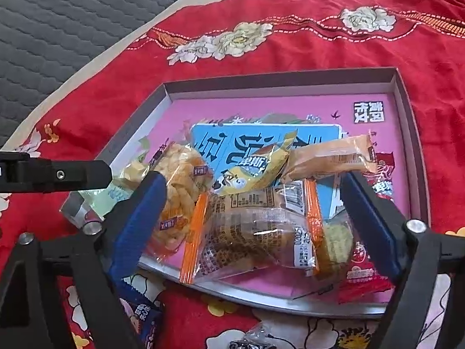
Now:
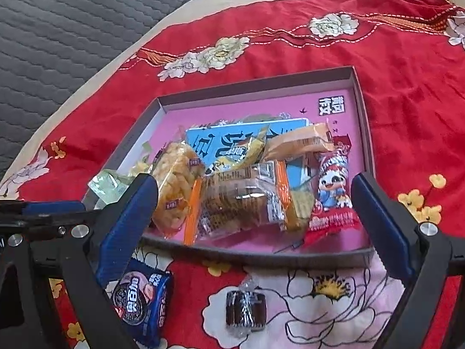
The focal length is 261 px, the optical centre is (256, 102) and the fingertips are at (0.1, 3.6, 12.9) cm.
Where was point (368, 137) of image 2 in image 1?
[419, 159]
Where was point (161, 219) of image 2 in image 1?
[154, 238]
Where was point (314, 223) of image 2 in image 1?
[354, 274]
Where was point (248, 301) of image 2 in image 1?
out of view
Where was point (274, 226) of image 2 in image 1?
[299, 271]
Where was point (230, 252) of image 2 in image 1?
[238, 295]
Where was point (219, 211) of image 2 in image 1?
[229, 246]
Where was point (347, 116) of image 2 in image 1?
[388, 128]
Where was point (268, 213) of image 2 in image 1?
[294, 256]
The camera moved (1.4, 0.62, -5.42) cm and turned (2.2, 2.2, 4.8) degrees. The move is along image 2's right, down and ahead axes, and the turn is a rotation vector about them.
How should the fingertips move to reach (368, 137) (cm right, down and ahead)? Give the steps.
Match in image 1: (419, 159)
Lens distortion: too large to triangulate
Estimated depth ≈ 20.7 cm
Right of the camera ≈ 9.6 cm
Down from the camera ≈ 3.0 cm
Offset = (right, down, depth) − fingertips = (9.6, 3.0, 20.7) − (0.1, 3.6, 12.9) = (9.5, -0.6, 7.8) cm
Between the fingers? no
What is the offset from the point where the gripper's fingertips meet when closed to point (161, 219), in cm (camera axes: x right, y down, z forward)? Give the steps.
Match in image 1: (154, 238)
Lens distortion: too large to triangulate
Estimated depth ≈ 20.4 cm
Right of the camera ≈ -8.4 cm
Down from the camera ≈ 10.4 cm
Offset = (right, down, depth) − fingertips = (-8.4, 10.4, 20.4) − (0.1, 3.6, 12.9) = (-8.5, 6.8, 7.5) cm
Between the fingers? no
